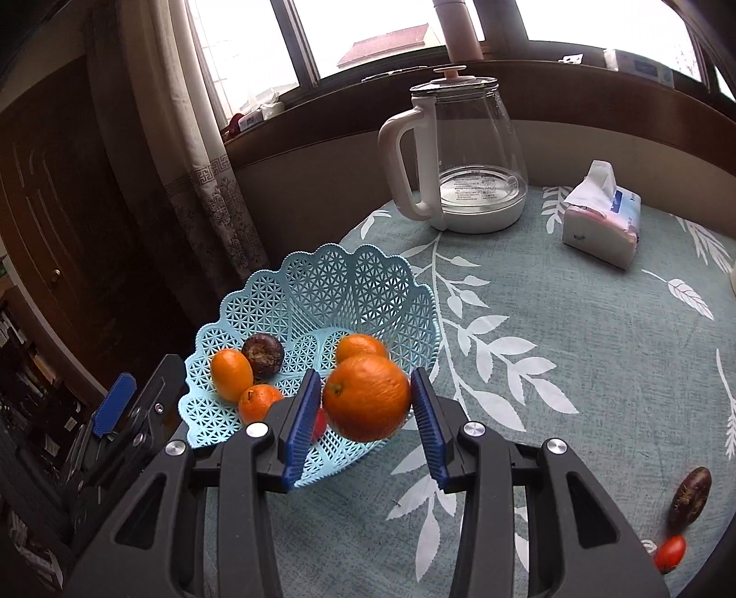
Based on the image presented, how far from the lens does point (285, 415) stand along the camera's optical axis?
8.8 centimetres

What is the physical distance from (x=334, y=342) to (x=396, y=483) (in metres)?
0.136

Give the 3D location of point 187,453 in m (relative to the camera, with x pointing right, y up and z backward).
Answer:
(-0.051, -0.043, -0.061)

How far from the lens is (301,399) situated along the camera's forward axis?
9.5 centimetres

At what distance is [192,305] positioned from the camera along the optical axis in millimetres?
1381

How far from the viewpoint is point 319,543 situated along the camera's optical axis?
0.132 meters

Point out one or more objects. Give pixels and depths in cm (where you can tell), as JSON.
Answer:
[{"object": "tissue pack", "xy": [603, 215]}, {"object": "dark round fruit", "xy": [262, 353], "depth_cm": 23.6}, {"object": "oval orange fruit", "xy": [231, 374], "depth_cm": 20.2}, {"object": "glass kettle", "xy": [463, 151]}, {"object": "light blue lattice basket", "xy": [322, 267], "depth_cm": 27.1}, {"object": "tomato", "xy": [669, 552]}]

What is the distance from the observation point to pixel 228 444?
0.068 m

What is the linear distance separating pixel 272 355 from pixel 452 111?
31.1cm

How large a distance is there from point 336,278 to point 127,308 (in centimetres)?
160.6

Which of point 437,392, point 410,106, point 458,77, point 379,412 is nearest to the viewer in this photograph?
point 379,412

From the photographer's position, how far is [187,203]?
2.666 ft

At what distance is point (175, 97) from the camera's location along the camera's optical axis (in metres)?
0.511

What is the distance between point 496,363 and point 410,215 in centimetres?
20.1

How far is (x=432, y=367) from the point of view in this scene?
0.155 metres

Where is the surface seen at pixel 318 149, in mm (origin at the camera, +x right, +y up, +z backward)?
(-119, 383, -622)

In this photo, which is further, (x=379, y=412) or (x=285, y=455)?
(x=379, y=412)

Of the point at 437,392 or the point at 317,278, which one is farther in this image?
the point at 317,278
